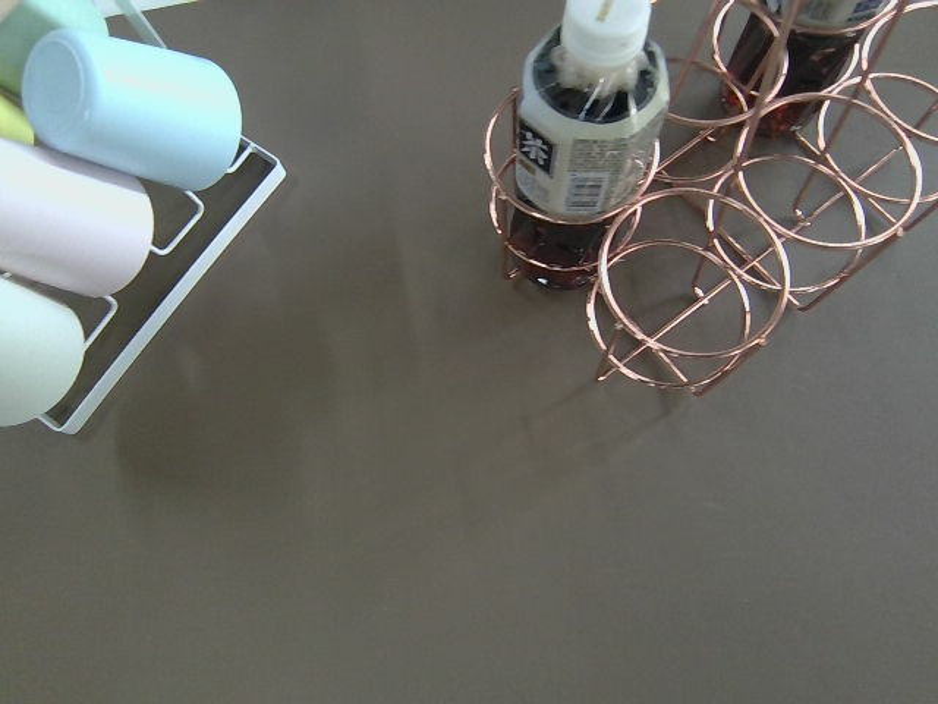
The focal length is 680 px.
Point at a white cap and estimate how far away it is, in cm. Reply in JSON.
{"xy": [604, 33], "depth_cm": 25.0}
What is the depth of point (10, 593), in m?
0.410
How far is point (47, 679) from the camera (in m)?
0.395
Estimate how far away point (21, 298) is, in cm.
32.8
